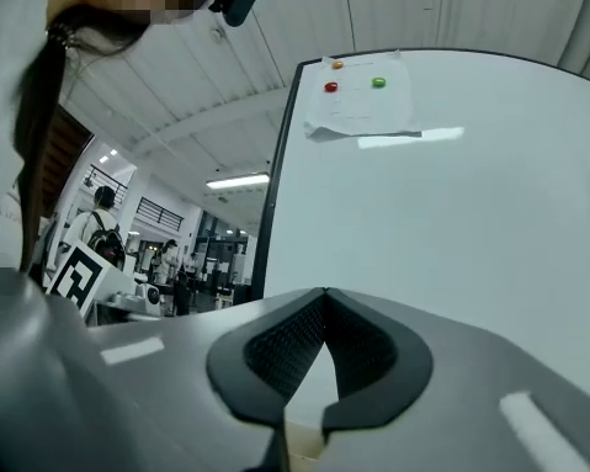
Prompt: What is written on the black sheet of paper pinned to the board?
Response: The sheet is white, not black.

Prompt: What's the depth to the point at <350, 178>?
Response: 9 inches

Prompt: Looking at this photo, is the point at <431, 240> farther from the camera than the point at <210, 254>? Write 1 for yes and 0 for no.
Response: 0

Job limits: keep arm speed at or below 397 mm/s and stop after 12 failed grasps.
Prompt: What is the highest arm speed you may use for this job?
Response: I may move the arm at up to 397 mm/s.

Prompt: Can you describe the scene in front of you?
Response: A large whiteboard with a sheet of paper fixed near its top fills the right side of the view, and my dark gripper fingers are at the bottom. On the left, part of a person with dark tied-back hair is close by, and other people stand further back in a bright indoor space with a white ceiling.

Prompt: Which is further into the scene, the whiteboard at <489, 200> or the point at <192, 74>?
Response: the point at <192, 74>

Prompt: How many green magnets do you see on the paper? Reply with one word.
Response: One

